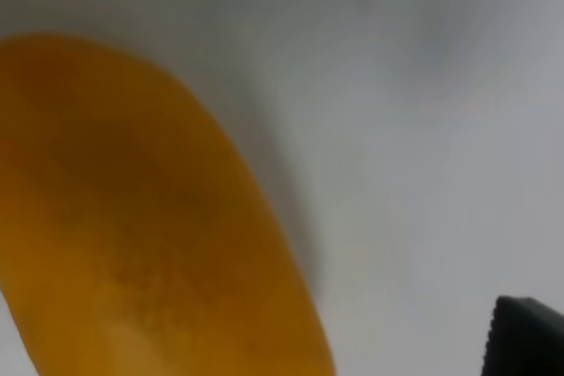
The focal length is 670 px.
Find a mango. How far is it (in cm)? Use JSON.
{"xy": [118, 252], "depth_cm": 12.7}
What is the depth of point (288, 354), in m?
0.139
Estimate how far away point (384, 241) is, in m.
0.190
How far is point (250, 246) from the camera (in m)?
0.139
